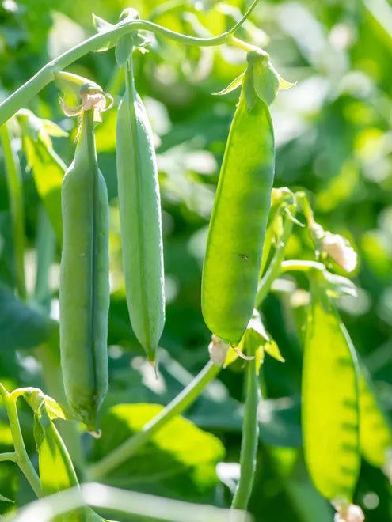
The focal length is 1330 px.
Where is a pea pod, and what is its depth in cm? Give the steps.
Position in the image: (84, 280)
Endpoints: (84, 111), (89, 427)
Size in pixels = √((89 - 84)² + (427 - 111)²) = 316 px
Real size ≈ 8.2 cm
Depth = focal length · real size / size in pixels = 1330 · 8.2 / 316 = 34.5 cm
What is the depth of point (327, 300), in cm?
40.4
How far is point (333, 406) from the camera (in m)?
0.408
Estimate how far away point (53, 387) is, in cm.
46.3
